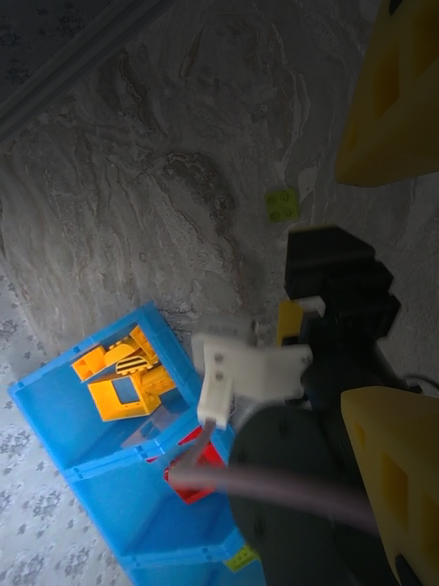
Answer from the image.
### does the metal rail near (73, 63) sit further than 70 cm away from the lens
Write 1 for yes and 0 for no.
0

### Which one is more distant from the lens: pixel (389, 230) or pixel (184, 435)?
pixel (184, 435)

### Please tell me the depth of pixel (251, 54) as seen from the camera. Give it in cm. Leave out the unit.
36.1

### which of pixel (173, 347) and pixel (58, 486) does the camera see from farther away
pixel (58, 486)

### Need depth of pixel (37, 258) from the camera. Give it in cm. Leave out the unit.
56.4

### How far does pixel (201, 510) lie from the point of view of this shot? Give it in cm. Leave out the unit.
51.4

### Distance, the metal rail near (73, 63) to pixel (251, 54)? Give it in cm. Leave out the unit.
23.6

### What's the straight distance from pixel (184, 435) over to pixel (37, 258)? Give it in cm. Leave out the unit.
36.0

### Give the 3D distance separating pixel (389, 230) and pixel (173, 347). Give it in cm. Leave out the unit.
28.7

